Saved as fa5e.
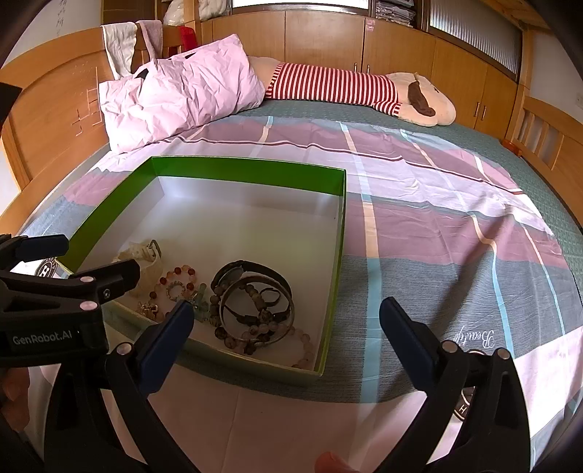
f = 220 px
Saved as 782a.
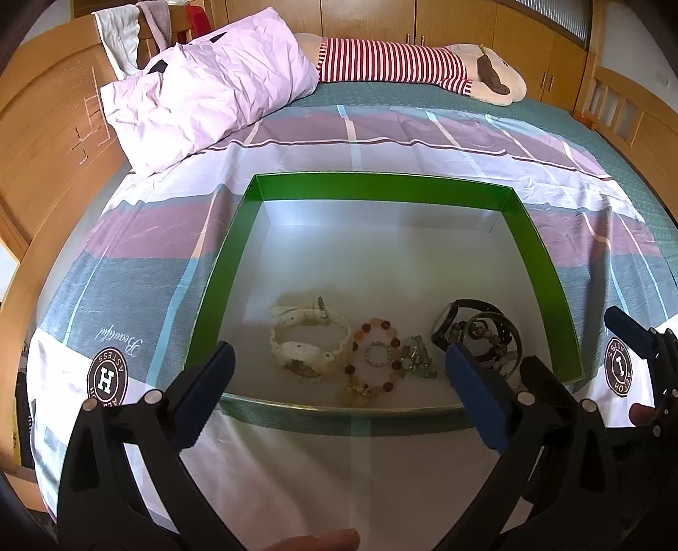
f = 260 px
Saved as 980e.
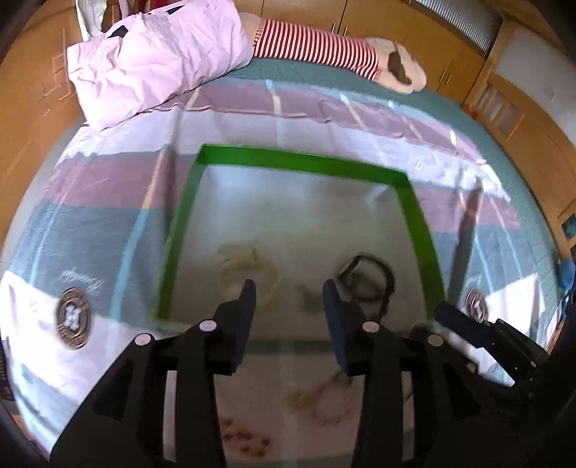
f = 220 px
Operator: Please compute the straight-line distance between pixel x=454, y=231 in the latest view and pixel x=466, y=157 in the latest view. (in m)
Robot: Roughly 0.424 metres
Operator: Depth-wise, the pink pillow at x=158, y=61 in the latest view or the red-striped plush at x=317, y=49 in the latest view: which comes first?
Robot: The pink pillow
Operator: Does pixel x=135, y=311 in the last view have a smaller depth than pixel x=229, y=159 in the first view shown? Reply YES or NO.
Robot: YES
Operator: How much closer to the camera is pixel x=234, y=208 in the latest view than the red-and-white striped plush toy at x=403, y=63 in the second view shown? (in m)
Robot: 0.376 metres
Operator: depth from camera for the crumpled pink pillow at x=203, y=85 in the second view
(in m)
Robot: Roughly 0.378 metres
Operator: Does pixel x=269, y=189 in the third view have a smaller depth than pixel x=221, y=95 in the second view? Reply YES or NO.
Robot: YES
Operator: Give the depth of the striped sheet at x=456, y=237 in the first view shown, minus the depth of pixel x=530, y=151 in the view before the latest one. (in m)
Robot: -0.174 metres
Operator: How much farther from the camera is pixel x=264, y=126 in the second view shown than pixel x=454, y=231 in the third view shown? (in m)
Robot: 0.156 metres
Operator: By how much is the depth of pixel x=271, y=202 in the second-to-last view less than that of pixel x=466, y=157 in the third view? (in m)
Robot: 0.262 metres
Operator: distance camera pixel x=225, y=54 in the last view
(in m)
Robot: Roughly 0.457 metres
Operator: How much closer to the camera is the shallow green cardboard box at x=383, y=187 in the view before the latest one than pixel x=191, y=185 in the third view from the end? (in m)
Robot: 0.048 metres
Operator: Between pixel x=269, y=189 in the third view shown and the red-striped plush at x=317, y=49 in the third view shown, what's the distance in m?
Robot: Roughly 0.759 metres
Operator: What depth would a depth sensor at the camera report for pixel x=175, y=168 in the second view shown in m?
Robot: Roughly 0.413 metres
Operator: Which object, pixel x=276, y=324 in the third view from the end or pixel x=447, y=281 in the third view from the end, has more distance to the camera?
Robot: Pixel x=447, y=281 in the third view from the end
